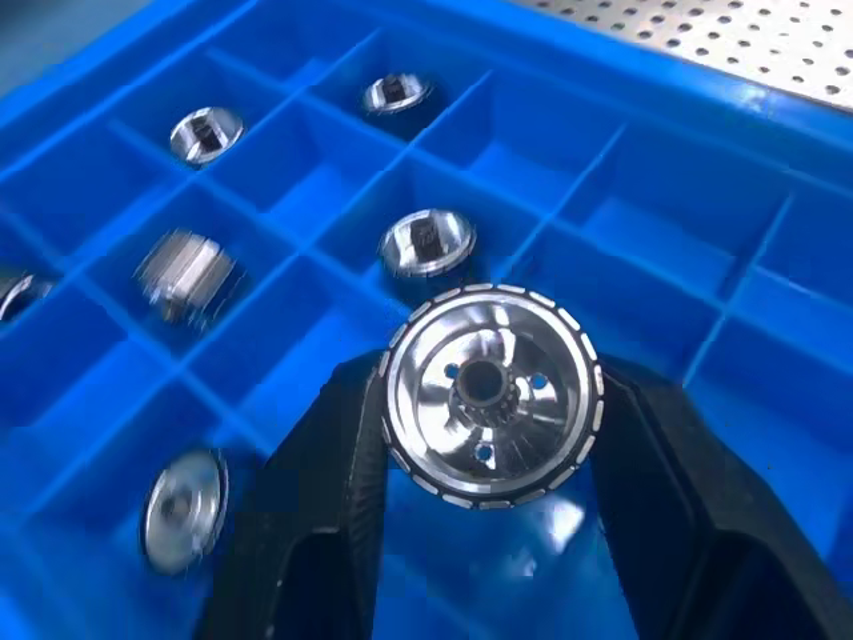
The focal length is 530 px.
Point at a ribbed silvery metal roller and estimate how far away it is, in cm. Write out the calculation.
Location: (489, 372)
Endpoints: (483, 284), (501, 507)
Span in pixels = sqrt((501 - 483)**2 + (507 - 284)**2) = 224 px
Actual span ~ 4.0 cm
Depth = focal length * actual span / span in pixels = 530 * 4.0 / 224 = 9.5 cm
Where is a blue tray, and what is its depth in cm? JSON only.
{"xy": [656, 230], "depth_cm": 18.1}
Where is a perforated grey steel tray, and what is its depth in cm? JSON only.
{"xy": [792, 46], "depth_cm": 26.6}
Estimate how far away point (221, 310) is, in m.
0.18
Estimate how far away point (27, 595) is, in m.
0.11
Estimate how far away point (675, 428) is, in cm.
7.1
